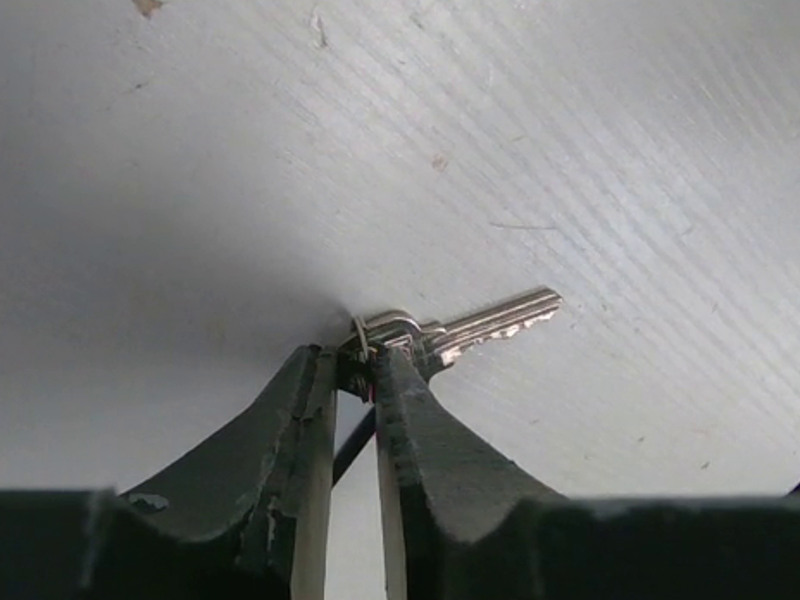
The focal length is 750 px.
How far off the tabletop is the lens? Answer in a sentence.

The camera is at 12.5 centimeters.

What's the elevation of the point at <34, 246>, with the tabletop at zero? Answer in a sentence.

It's 0.0 centimeters up.

